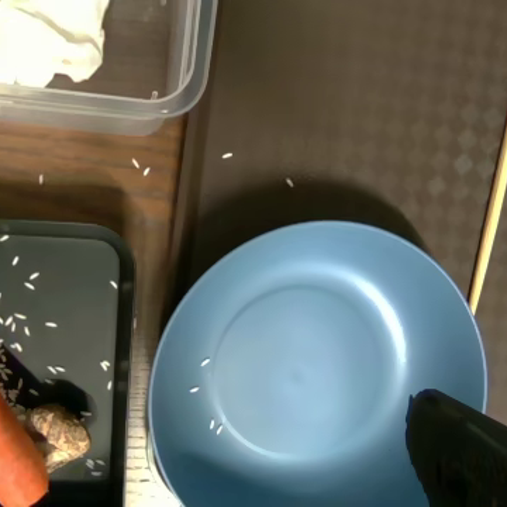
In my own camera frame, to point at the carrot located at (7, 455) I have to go down.
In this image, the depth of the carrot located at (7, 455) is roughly twenty-four centimetres.
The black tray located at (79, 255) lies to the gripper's left.
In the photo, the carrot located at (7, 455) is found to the left of the gripper.
